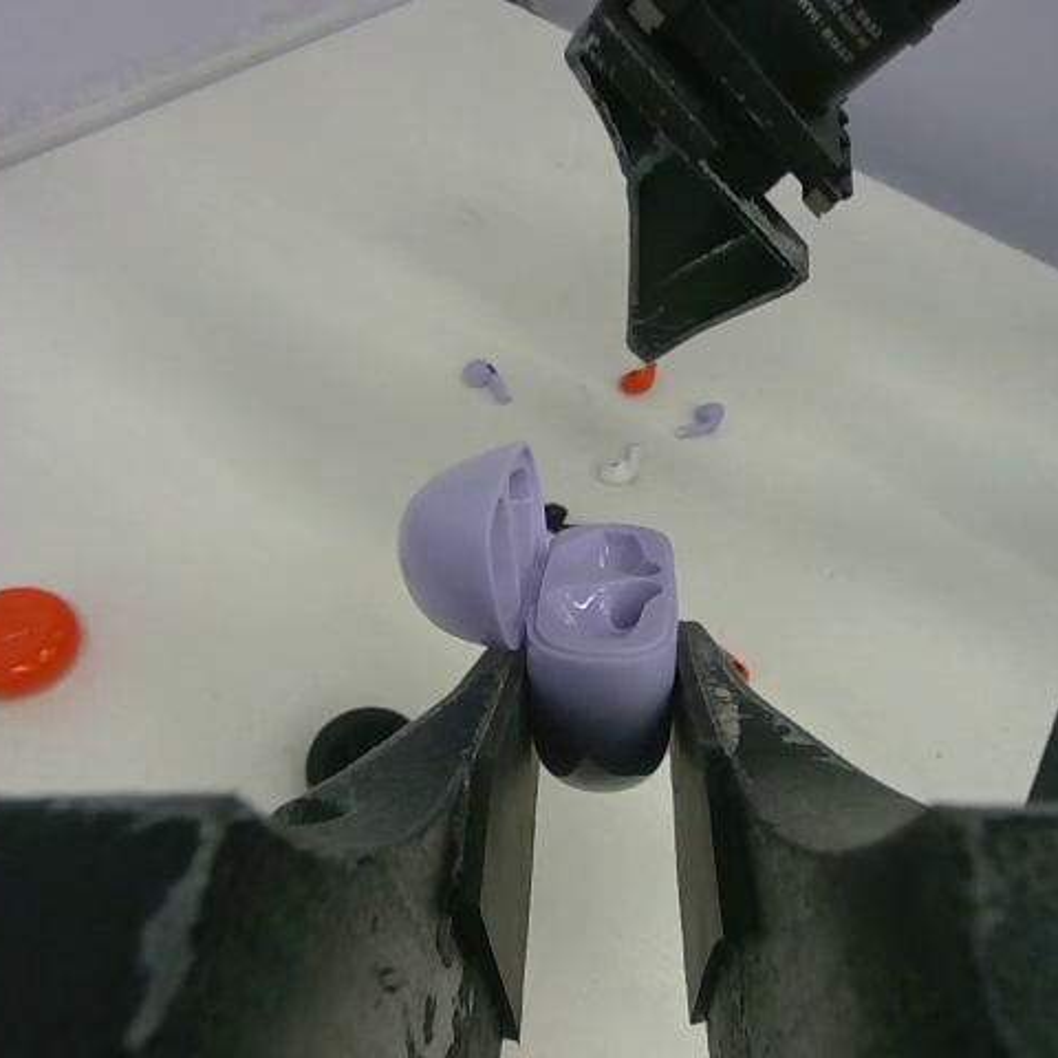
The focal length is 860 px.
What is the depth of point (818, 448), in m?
0.511
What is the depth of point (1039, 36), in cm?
63.9
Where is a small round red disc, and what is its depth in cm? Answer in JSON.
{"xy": [14, 640], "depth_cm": 34.9}
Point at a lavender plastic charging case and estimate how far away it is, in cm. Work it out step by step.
Location: (587, 596)
Opposite edges: (456, 465), (668, 730)
Size in pixels = √((668 - 456)² + (730 - 465)²) = 339 px
Actual size ≈ 4.6 cm
Distance = focal length × actual size / size in pixels = 860 × 4.6 / 339 = 11.7 cm
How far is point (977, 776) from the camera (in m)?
0.403
